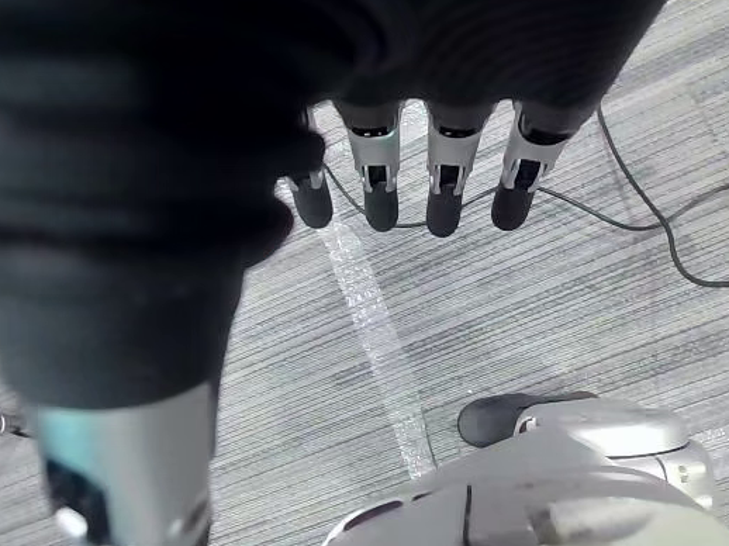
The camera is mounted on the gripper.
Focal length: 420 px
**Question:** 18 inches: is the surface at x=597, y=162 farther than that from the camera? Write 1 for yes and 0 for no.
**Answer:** 1

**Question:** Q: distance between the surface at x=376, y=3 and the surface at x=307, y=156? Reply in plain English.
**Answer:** Around 0.9 inches.

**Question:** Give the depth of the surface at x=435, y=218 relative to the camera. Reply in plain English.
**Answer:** The depth is 7.8 inches.

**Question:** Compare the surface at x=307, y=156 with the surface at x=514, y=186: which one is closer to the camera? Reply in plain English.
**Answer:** The nearer one is the surface at x=307, y=156.

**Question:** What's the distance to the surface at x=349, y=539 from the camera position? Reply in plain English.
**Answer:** The camera is 6.1 inches from the surface at x=349, y=539.

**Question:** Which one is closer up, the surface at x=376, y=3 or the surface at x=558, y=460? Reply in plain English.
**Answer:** The surface at x=376, y=3 is in front.

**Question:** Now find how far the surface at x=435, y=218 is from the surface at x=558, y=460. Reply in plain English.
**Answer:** Best guess: 6.5 inches.

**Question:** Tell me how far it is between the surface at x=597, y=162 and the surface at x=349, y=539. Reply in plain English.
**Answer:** That's roughly 23.8 inches.

